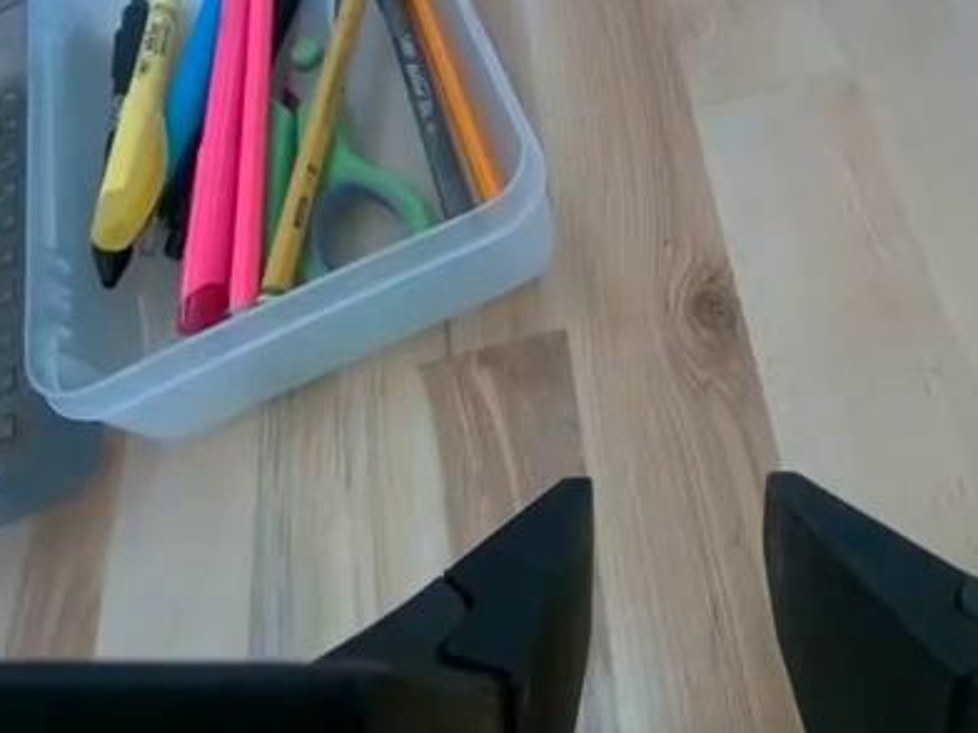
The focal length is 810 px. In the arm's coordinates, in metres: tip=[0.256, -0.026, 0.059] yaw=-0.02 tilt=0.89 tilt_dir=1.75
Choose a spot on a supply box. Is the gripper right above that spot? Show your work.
Supply box: at (492, 233)
Going straight down, the gripper lands at: (736, 624)
Error right in the picture: about -0.046 m
Error up in the picture: about 0.082 m
Picture right, in the arm's axes = (cos(yaw), sin(yaw)) = (cos(-0.02), sin(-0.02)) = (1.000, -0.020)
Picture up, in the arm's axes = (-sin(yaw), cos(yaw)) = (0.020, 1.000)
Move = error right * picture right + error up * picture up = -0.046 * (1.000, -0.020) + 0.082 * (0.020, 1.000) = (-0.044, 0.083) m
New position = tip + move = (0.256, -0.026) + (-0.044, 0.083) = (0.212, 0.057) m
Length of the move = sqrt((-0.044)^2 + 0.083^2) = 0.094 m
Lined up (within 0.02 m)? 0.094 >= 0.02, so no
